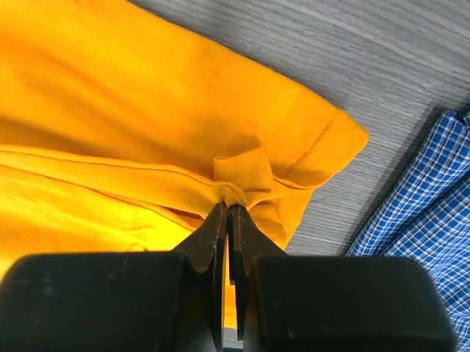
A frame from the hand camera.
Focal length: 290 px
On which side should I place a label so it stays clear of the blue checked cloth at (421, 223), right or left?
left
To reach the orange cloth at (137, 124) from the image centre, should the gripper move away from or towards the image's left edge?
towards
